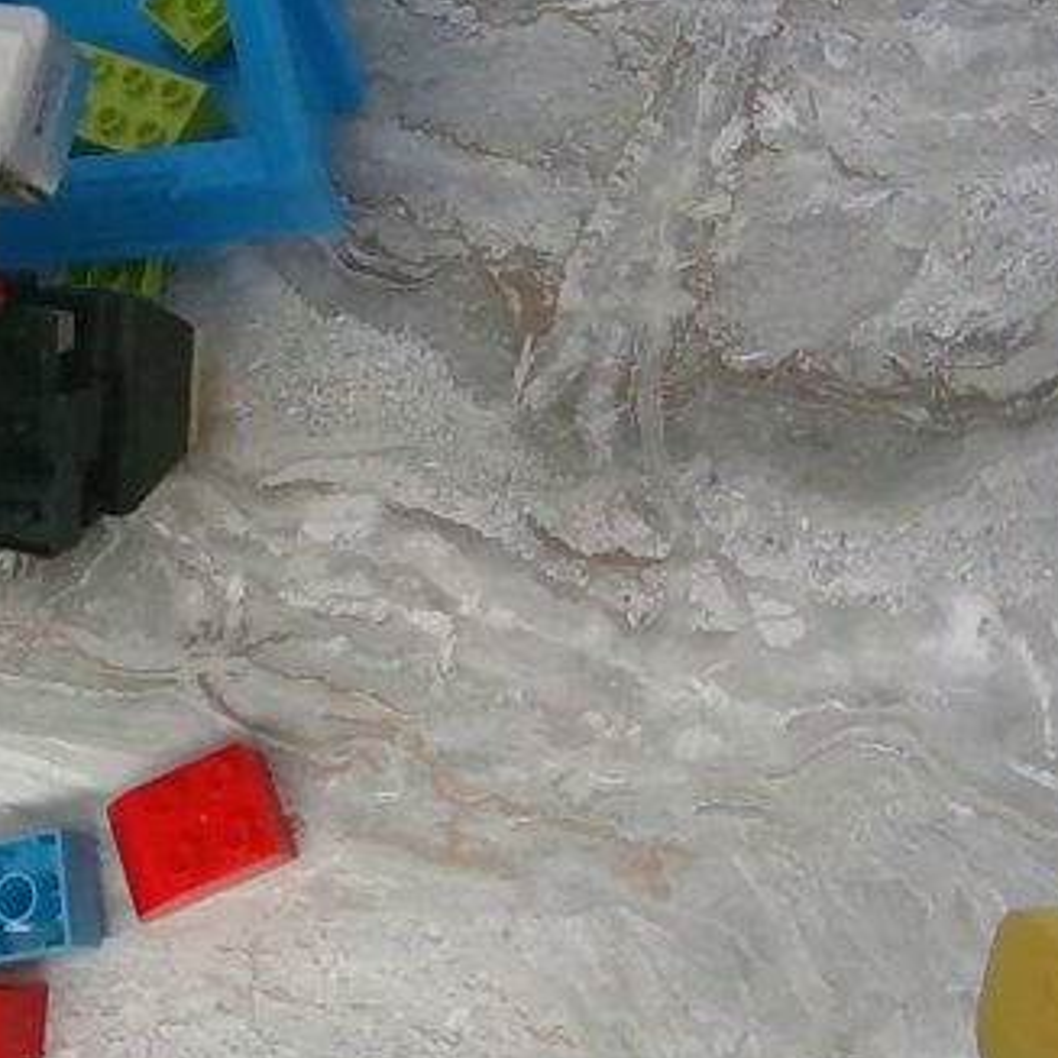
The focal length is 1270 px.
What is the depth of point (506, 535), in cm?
35.7
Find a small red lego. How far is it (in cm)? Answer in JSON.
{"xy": [198, 829], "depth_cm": 33.2}
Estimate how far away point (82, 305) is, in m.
0.319
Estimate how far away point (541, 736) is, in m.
0.336
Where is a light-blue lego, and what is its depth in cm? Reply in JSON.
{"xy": [11, 901], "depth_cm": 33.9}
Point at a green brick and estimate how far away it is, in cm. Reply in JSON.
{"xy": [140, 108], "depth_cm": 40.8}
